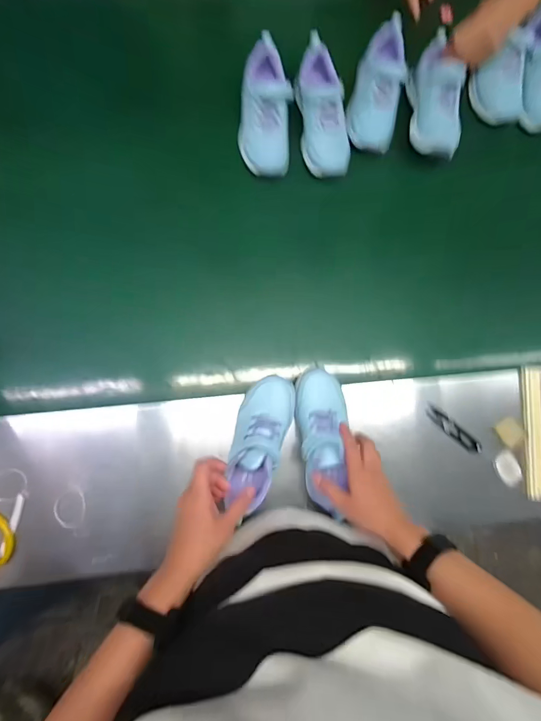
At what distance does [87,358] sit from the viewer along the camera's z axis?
702 mm

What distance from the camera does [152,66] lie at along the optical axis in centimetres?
69.6

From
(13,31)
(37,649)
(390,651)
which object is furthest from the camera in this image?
(37,649)

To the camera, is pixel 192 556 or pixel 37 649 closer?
pixel 192 556

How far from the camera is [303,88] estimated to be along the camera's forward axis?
0.64 metres

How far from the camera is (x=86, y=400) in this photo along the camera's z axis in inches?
23.27

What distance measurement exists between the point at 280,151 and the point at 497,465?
639 mm

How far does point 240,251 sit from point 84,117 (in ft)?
1.24

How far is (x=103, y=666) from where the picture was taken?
332mm

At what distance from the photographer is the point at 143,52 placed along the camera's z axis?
68.1cm

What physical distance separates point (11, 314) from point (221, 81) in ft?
1.99

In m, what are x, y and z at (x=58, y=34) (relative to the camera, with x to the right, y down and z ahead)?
(-0.336, -0.517, 0.591)

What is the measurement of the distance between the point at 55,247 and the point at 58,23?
13.53 inches

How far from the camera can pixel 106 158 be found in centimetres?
68.7

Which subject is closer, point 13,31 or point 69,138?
point 13,31

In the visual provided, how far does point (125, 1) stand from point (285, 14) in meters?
0.30

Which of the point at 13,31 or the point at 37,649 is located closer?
the point at 13,31

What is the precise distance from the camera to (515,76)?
0.69 metres

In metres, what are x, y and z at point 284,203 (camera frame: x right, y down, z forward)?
(0.031, -0.356, 0.845)

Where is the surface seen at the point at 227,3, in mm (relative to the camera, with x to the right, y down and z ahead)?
(-82, -685, 715)

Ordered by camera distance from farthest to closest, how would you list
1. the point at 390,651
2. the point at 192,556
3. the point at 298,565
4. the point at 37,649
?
the point at 37,649 > the point at 192,556 > the point at 298,565 > the point at 390,651

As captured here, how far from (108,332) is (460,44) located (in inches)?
31.27

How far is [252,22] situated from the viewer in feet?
2.39
